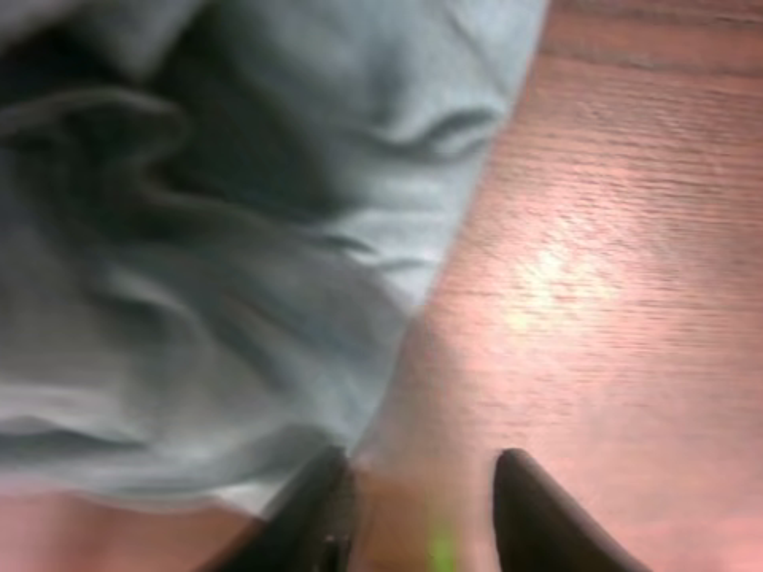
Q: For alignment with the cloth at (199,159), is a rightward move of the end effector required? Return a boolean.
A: false
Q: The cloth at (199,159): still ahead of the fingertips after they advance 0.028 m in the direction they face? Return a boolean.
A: true
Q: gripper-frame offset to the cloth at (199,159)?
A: left 0.050 m / up 0.048 m / forward 0.046 m
